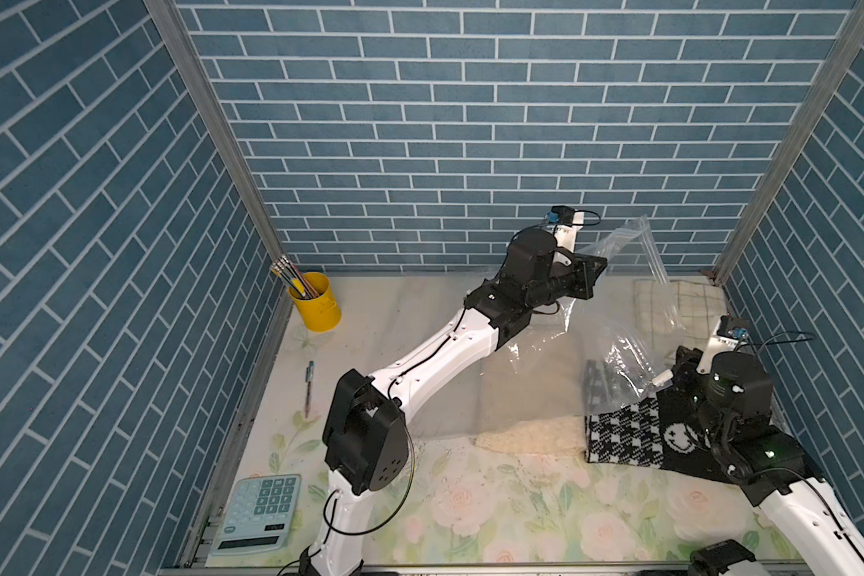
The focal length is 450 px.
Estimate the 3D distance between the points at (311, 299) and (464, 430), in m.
0.47
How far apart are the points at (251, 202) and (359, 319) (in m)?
0.36
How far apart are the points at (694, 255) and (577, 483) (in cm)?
71.5
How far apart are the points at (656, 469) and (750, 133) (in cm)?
72.6
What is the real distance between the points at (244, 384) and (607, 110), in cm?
100.6
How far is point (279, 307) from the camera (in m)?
1.22
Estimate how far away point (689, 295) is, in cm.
112.9
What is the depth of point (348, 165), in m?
1.01
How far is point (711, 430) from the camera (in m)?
0.59
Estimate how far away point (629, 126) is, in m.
0.94
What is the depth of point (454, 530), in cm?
82.4
